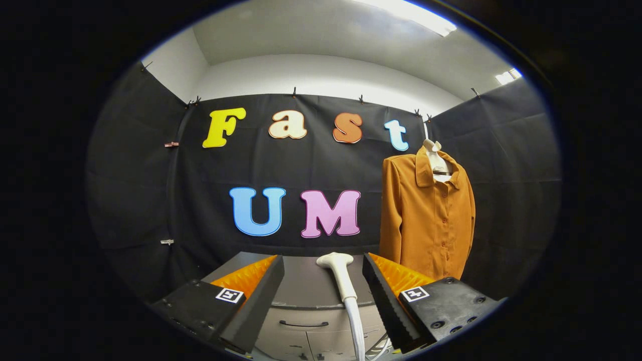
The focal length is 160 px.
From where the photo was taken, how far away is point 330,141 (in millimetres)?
1017

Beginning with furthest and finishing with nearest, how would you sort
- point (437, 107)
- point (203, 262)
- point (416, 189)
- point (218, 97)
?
1. point (437, 107)
2. point (218, 97)
3. point (203, 262)
4. point (416, 189)

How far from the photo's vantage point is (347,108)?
107.1 centimetres

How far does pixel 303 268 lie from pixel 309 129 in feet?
2.928

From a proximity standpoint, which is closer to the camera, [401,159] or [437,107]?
[401,159]

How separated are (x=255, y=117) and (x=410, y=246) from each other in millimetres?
1119

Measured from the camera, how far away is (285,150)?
0.939 m

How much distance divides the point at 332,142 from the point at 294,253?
822 millimetres

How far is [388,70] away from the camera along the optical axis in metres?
1.281

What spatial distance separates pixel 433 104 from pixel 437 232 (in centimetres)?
178.6

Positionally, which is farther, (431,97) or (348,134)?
(431,97)

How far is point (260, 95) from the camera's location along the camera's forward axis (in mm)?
930

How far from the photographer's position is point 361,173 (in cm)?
103.1

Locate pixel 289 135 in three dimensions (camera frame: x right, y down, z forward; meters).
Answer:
(-0.216, -0.364, 0.952)

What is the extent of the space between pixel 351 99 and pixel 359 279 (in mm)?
1296

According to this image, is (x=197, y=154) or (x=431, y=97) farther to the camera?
(x=431, y=97)

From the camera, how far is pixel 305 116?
99.0cm

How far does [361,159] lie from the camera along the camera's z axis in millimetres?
1048

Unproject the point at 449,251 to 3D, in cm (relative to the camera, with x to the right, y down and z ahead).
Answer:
(41.9, 24.8, 39.3)

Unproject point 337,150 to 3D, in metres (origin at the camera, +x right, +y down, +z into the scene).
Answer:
(0.080, -0.270, 1.019)

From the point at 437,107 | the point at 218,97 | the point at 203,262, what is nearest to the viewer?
the point at 203,262

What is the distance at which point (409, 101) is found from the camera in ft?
4.125

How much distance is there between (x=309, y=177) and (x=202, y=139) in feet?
2.528
